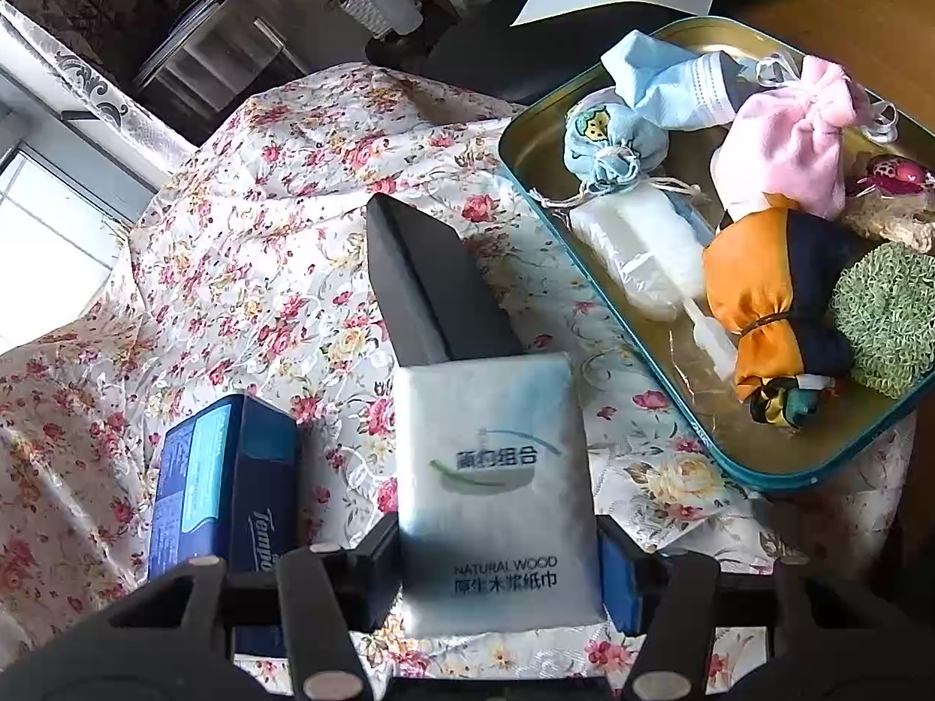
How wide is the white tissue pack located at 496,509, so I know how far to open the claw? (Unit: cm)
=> 4.6 cm
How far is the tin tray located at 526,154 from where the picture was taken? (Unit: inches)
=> 13.7 in
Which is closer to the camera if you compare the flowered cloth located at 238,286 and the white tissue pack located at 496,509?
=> the white tissue pack
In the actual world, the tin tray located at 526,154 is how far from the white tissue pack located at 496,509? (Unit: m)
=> 0.286 m
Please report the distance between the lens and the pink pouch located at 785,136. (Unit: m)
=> 0.201 m
